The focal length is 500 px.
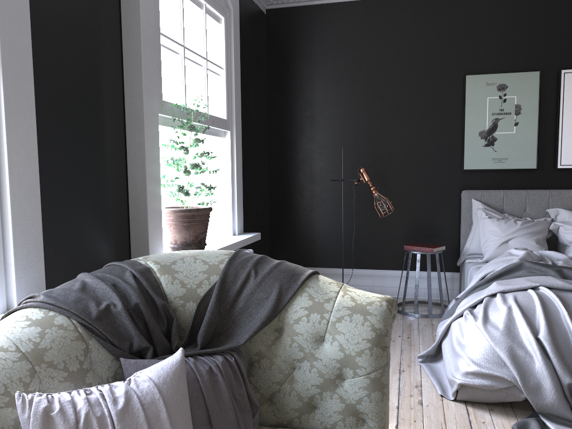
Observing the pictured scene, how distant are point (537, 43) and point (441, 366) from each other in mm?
3813

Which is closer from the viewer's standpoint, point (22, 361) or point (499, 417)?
point (22, 361)

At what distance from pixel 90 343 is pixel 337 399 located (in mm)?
984

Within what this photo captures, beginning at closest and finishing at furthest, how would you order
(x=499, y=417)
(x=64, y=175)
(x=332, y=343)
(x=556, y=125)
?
1. (x=332, y=343)
2. (x=64, y=175)
3. (x=499, y=417)
4. (x=556, y=125)

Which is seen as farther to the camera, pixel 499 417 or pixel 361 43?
pixel 361 43

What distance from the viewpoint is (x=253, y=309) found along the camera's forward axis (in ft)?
6.86

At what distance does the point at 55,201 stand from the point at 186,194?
1.04m

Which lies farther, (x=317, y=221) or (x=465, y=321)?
(x=317, y=221)

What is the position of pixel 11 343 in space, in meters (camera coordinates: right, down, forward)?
(-0.85, 0.37, 1.53)

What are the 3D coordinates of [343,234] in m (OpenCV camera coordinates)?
(0.71, 0.13, 6.12)

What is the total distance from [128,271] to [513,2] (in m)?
5.31

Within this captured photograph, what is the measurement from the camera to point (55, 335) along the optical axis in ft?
5.37

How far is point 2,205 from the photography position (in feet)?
6.81

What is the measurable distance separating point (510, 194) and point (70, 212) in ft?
15.1

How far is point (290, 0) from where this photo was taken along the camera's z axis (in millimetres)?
5963

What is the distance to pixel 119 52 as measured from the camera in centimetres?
306

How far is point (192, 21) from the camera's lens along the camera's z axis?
389 centimetres

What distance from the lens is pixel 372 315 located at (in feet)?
6.74

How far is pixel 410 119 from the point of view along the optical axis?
5797 mm

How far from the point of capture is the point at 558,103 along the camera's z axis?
17.6 ft

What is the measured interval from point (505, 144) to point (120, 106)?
4257mm

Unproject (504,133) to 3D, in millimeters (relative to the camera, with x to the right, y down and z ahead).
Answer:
(2431, -1016, 5520)

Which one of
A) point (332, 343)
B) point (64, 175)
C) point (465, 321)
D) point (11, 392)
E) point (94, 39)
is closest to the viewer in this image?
point (11, 392)
